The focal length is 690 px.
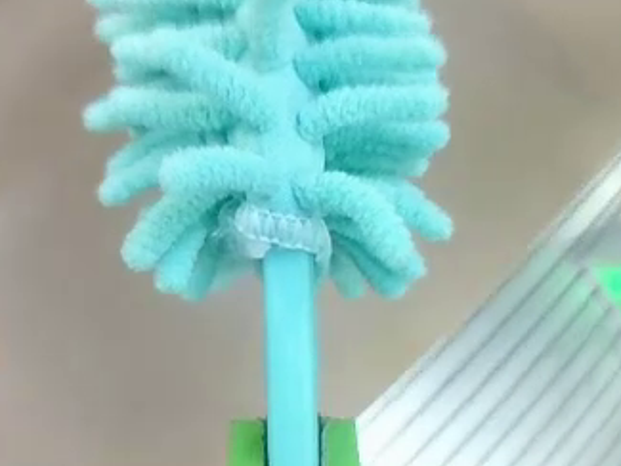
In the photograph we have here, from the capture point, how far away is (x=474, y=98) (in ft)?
2.047

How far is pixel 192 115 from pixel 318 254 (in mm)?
34

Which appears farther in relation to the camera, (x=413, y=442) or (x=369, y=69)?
(x=413, y=442)

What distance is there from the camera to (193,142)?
12.4 cm

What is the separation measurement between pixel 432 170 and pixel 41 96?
0.329 metres

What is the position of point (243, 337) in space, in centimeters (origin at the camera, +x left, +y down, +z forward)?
(5.0, 7.7, 51.1)

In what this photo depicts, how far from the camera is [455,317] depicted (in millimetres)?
568

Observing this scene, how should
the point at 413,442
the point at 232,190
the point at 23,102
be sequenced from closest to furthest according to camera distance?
the point at 232,190
the point at 23,102
the point at 413,442

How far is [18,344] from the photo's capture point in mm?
460

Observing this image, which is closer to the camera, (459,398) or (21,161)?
(21,161)

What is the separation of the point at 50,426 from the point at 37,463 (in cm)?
2.8

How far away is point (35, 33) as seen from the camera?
51.4 centimetres

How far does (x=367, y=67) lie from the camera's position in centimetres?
12.9

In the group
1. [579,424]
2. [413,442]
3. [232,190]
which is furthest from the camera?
[579,424]

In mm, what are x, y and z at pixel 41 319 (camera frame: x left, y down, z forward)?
(193, 60, 469)

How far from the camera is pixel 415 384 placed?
2.264 ft

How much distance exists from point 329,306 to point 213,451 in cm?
14.3

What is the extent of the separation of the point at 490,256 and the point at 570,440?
29.1 centimetres

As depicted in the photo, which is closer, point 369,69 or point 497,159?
point 369,69

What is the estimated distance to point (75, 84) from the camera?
1.690ft

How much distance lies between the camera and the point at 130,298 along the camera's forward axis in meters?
0.492

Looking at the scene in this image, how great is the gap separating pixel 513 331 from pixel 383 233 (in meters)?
0.649

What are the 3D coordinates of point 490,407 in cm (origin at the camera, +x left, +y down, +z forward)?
(-19.3, 18.4, 70.9)
